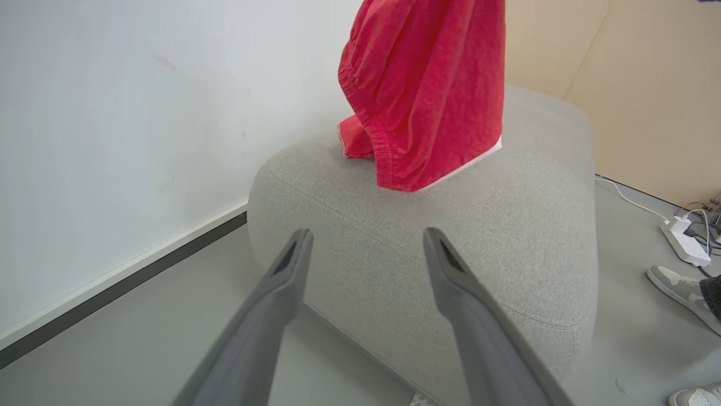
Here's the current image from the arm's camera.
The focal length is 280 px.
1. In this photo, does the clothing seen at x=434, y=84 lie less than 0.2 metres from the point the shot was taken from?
Nope.
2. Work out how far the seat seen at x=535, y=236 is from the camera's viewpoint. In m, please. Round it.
Approx. 0.37 metres.
